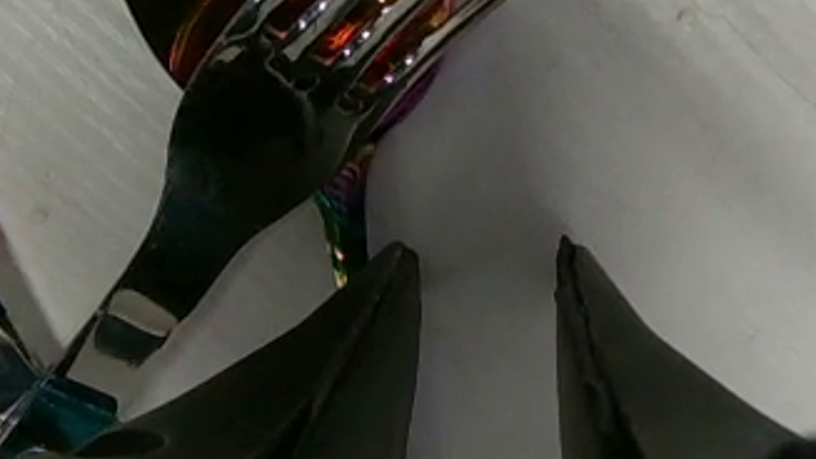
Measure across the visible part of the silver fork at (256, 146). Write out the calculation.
Actual span ≈ 2.2 cm
Opposite edges: (189, 81), (307, 196)
Apparent span = sqrt((307 - 189)^2 + (196 - 81)^2) = 165 px
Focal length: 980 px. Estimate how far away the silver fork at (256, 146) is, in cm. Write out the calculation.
Depth = focal length * actual span / apparent span = 980 * 2.2 / 165 = 13.1 cm
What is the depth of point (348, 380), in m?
0.092
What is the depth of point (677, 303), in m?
0.155
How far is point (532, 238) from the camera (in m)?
0.150
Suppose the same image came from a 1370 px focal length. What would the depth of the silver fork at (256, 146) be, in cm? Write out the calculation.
Depth = focal length * actual span / apparent span = 1370 * 2.2 / 165 = 18.3 cm
